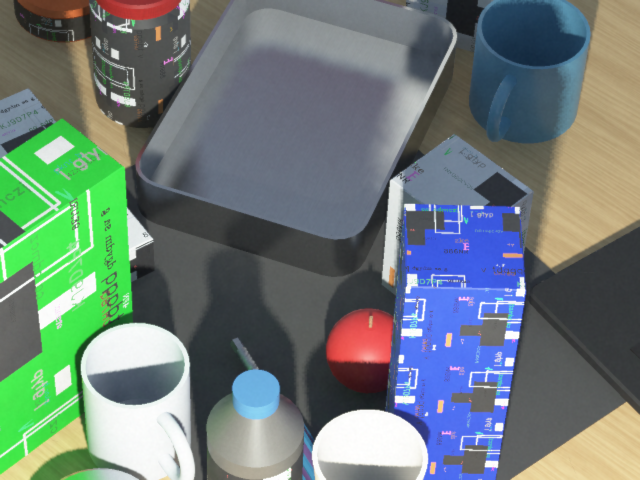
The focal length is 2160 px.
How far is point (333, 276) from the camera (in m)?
1.610
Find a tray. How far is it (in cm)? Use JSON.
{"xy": [297, 128], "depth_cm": 170.6}
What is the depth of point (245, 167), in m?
1.677
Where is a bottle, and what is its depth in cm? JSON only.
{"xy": [255, 432], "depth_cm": 137.4}
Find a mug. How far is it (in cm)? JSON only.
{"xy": [524, 89], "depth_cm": 166.5}
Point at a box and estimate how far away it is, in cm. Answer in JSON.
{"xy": [457, 332], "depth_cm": 135.1}
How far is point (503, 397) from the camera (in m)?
1.402
